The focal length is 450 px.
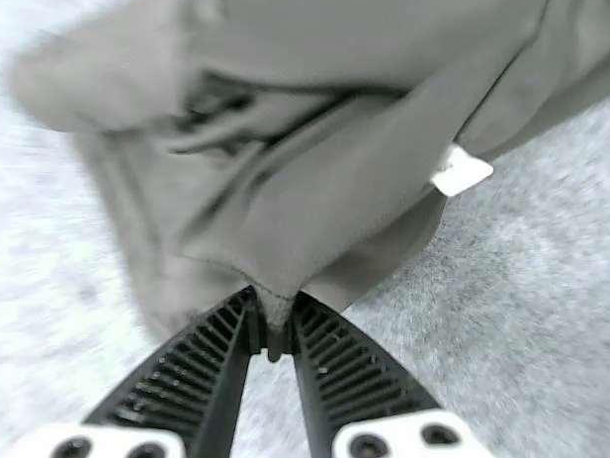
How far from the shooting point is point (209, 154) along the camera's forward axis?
183 mm

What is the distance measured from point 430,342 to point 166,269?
12.3 centimetres

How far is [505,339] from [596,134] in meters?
0.104

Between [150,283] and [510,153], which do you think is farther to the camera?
[510,153]

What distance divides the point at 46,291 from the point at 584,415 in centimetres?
26.1

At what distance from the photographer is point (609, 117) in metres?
0.206

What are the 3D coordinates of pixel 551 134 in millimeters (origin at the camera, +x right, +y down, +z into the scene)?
(115, -44, 214)

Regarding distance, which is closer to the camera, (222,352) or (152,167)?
(222,352)

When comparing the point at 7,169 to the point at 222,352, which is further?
the point at 7,169

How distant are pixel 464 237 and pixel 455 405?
0.076 meters

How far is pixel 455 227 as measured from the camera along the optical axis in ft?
0.704

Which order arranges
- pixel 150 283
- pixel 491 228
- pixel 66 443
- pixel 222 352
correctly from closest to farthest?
pixel 66 443
pixel 222 352
pixel 150 283
pixel 491 228

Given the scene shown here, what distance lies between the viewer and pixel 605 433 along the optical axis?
0.666ft

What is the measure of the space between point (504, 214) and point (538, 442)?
10.3cm

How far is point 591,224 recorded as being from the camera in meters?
0.211

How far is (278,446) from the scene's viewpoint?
0.210m

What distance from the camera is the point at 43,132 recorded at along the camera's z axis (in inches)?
9.18

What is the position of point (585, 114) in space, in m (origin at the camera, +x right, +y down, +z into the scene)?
(0.124, -0.051, 0.203)

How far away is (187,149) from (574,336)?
0.190 metres

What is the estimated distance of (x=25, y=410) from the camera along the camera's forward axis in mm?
221

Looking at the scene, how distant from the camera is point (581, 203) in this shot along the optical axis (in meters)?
0.212

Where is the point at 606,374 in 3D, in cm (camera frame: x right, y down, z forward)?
(13.4, 6.5, 20.5)

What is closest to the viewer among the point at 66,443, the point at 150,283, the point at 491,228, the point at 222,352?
the point at 66,443
